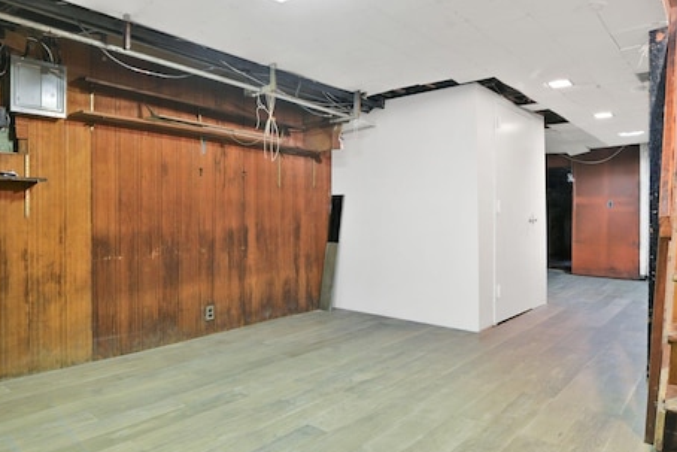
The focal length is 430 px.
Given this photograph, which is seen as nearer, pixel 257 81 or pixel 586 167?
pixel 257 81

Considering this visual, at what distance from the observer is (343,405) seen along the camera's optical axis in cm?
257

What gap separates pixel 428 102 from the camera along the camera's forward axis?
14.6ft

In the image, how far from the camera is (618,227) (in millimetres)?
7406

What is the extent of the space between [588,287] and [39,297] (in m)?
6.98

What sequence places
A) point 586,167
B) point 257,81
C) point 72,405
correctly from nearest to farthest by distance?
point 72,405 < point 257,81 < point 586,167

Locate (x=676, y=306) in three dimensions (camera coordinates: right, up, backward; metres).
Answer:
(1.74, -0.41, -2.04)

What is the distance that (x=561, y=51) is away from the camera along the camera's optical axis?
312 cm

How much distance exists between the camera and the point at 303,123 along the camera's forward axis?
16.8 feet

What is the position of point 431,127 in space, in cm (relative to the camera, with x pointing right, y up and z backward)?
(101, 105, -444)

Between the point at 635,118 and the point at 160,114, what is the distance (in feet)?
18.1

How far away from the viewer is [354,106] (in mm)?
4589

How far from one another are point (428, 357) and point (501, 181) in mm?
2203

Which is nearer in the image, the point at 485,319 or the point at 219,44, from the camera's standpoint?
the point at 219,44

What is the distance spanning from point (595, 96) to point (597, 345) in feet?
8.34

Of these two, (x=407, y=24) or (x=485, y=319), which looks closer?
(x=407, y=24)

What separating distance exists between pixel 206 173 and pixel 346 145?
1.77 metres

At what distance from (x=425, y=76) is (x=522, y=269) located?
8.52 feet

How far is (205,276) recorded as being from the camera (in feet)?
14.1

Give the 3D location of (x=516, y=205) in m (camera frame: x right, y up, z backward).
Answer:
(2.11, 0.25, -4.84)

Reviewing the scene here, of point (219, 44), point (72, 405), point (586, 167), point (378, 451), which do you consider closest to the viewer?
point (378, 451)

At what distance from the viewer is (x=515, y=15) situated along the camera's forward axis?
261cm

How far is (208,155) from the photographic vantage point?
431 cm
